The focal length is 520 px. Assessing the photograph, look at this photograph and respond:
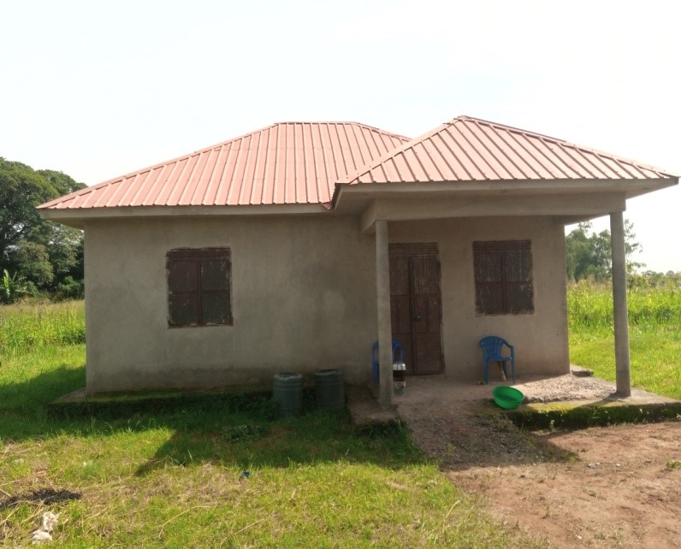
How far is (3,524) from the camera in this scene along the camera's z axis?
4.24m

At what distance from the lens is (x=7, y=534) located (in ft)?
13.4

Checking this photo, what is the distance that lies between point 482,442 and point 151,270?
5373mm

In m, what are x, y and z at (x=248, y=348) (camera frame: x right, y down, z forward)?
(-1.42, 1.15, 8.03)

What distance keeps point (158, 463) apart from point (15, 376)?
6957 millimetres

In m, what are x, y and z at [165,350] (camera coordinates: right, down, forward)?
(-2.69, 1.16, 7.97)

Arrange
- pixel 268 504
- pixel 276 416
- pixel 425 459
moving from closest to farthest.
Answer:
1. pixel 268 504
2. pixel 425 459
3. pixel 276 416

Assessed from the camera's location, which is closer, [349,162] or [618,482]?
[618,482]

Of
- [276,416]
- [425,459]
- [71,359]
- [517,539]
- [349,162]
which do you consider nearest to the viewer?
[517,539]

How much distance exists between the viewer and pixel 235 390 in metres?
7.68

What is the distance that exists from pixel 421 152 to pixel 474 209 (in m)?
1.07

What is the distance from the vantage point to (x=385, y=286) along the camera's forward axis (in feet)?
21.7

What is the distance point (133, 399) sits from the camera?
7422 mm

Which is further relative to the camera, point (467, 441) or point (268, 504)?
point (467, 441)

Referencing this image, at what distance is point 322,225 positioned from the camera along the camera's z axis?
8125 millimetres

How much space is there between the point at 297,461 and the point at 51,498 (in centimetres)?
228

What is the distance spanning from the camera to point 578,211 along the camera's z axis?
670 centimetres

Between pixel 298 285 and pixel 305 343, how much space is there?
0.91 metres

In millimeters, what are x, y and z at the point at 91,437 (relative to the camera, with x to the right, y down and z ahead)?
(-3091, 2027, 6453)

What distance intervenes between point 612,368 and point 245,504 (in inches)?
299

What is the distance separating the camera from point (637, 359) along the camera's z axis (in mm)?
10250

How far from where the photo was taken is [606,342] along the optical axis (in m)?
12.1

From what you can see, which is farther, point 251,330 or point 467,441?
point 251,330
